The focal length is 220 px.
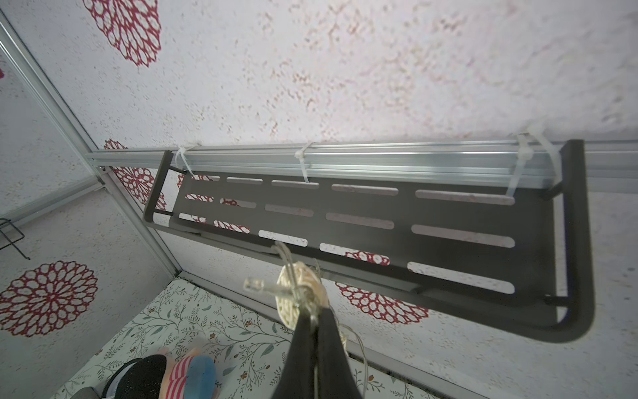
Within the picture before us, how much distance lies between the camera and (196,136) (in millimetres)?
386

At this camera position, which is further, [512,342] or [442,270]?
[512,342]

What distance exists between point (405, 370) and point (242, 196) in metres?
0.441

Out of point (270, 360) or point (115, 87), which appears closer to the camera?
point (115, 87)

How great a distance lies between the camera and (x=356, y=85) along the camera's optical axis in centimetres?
22.6

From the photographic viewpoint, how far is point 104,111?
19.10 inches

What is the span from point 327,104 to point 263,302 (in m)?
0.560

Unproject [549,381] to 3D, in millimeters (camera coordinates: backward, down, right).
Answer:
(-319, 249, 334)

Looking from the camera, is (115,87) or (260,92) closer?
(260,92)

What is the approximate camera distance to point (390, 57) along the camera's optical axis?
0.200m

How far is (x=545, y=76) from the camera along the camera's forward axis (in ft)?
0.536

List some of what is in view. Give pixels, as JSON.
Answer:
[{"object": "cream ball", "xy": [296, 293]}]

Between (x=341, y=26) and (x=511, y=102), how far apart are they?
156 mm

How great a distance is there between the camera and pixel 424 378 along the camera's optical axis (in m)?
0.421

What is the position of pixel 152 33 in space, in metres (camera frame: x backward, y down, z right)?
(-0.307, -0.209, -0.227)

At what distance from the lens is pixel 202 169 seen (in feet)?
1.213

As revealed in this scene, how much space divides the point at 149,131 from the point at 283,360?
53.0cm

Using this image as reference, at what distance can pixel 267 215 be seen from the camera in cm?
29.2
